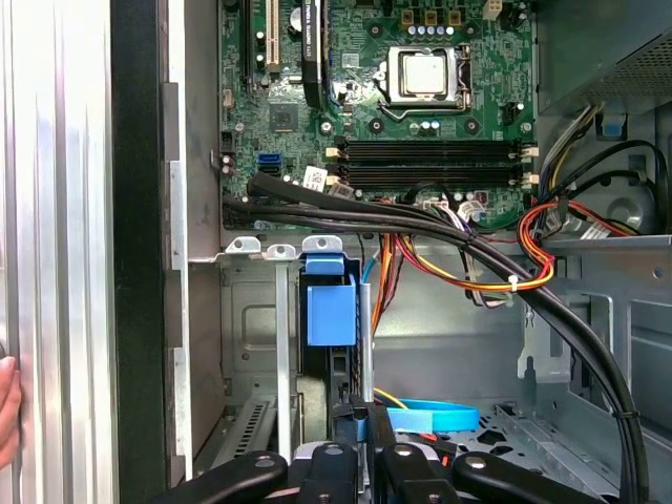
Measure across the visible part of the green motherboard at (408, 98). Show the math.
True size ≈ 24.5 cm
Opposite edges: (221, 98), (532, 98)
Size in pixels = 532 − 221 = 311 px
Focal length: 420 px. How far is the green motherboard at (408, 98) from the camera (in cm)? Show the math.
Distance = focal length × true size / size in pixels = 420 × 24.5 / 311 = 33.1 cm
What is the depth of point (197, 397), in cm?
25.2
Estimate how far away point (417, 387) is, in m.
0.341
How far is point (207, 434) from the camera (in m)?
0.264
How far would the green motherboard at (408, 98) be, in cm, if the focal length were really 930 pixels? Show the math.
Distance = focal length × true size / size in pixels = 930 × 24.5 / 311 = 73.3 cm
